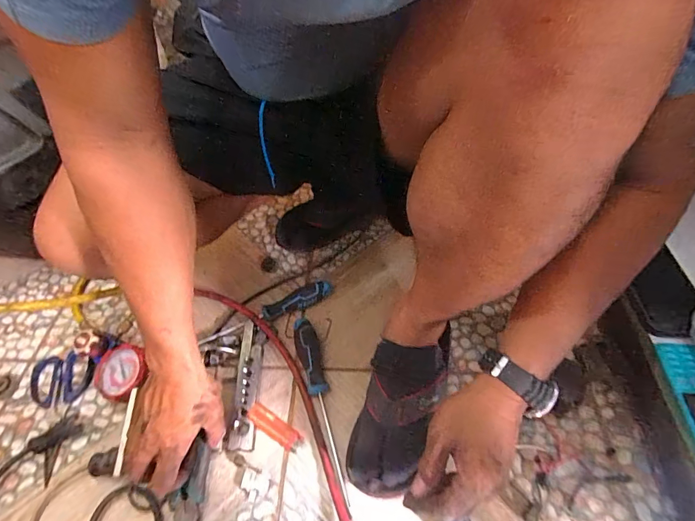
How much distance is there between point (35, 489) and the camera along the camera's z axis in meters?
0.47

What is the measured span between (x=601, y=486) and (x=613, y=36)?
49.7cm

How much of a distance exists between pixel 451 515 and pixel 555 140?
0.32 m

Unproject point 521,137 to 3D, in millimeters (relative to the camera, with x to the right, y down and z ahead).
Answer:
(89, -63, 204)

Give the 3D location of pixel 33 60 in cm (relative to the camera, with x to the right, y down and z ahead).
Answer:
(-21.9, -14.0, 27.5)

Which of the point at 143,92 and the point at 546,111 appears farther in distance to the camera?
the point at 143,92

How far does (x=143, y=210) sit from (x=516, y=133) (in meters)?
0.31

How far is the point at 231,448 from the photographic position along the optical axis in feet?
1.62

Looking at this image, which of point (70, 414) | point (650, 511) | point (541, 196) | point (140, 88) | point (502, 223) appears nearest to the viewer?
point (541, 196)

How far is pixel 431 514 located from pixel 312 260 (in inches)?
16.89

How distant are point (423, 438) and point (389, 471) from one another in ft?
0.17

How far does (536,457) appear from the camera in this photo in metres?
0.48

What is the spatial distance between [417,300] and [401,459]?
179 mm

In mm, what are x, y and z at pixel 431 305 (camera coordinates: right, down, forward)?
(88, 47, 416)

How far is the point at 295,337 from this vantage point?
57.0 cm

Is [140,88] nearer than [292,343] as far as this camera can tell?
Yes

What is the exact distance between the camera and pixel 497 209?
9.58 inches

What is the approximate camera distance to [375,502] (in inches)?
18.02

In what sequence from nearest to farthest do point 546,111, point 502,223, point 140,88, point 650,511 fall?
point 546,111 → point 502,223 → point 140,88 → point 650,511

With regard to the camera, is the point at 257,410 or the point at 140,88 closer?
the point at 140,88

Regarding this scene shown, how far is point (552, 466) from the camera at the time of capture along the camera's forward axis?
472mm

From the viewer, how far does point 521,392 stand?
13.92 inches

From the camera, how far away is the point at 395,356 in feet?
1.67
